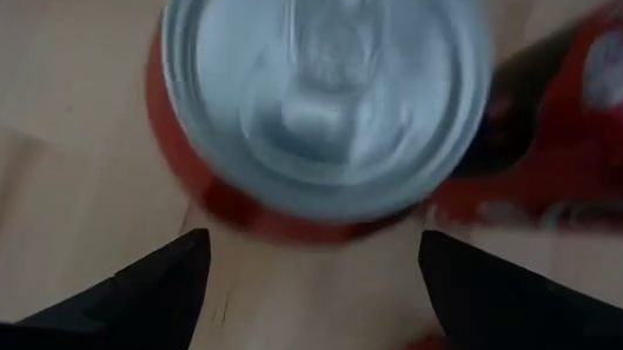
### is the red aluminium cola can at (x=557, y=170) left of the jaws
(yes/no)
No

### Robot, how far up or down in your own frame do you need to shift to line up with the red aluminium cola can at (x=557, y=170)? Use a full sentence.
According to the wrist camera, the red aluminium cola can at (x=557, y=170) sits relative to the claw's center line at 1.0 in up.

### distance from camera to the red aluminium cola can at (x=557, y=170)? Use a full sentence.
Looking through the camera, the red aluminium cola can at (x=557, y=170) is about 3.9 in away.

